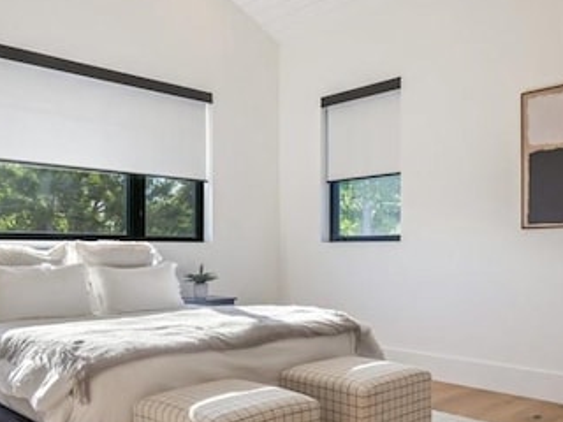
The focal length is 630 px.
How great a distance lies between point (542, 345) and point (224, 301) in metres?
2.14

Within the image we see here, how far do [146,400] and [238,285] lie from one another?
10.6ft

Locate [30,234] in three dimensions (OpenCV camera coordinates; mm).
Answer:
(-1668, 156, 4143)

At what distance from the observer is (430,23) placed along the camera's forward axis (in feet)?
14.8

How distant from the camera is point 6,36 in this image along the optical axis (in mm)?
3982

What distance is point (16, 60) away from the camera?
401cm

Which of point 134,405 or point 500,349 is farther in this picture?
point 500,349

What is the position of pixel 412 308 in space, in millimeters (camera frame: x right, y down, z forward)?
(942, 702, 4609)

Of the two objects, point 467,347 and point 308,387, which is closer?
point 308,387

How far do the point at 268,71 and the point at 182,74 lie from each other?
0.94 meters

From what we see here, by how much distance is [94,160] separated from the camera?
4467 mm

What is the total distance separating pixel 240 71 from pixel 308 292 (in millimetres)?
2003

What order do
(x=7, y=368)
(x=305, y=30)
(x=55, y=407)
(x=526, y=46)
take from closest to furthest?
1. (x=55, y=407)
2. (x=7, y=368)
3. (x=526, y=46)
4. (x=305, y=30)

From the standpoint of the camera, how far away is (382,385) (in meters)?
2.41

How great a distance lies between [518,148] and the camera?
13.2 feet

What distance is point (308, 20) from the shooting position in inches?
210

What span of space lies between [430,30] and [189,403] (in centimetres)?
341

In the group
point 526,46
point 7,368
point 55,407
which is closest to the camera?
point 55,407

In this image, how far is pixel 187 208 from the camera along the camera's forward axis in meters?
5.17

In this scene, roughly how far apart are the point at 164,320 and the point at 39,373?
0.77 metres

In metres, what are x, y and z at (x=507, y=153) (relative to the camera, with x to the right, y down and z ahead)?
(1.44, -0.37, 4.07)

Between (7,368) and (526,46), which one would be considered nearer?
(7,368)

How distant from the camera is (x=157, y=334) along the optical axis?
245 centimetres
